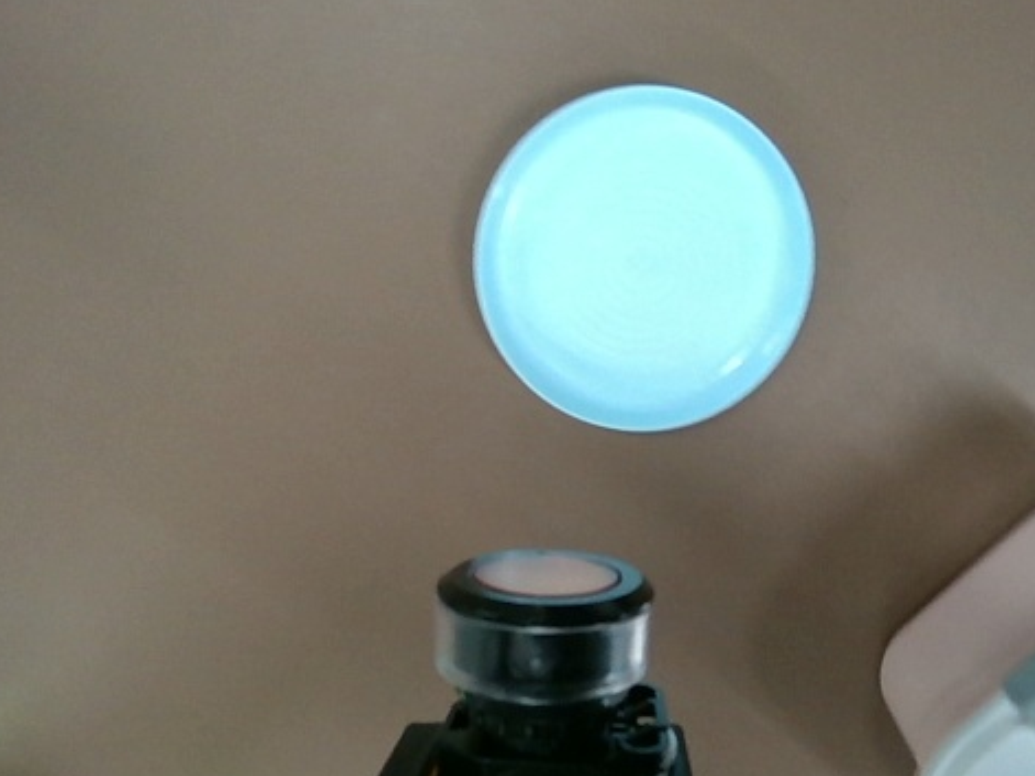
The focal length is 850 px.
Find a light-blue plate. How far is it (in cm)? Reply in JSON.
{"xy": [642, 240], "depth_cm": 47.7}
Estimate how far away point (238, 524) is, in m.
0.525
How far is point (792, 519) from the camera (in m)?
0.542
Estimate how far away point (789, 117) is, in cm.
46.4
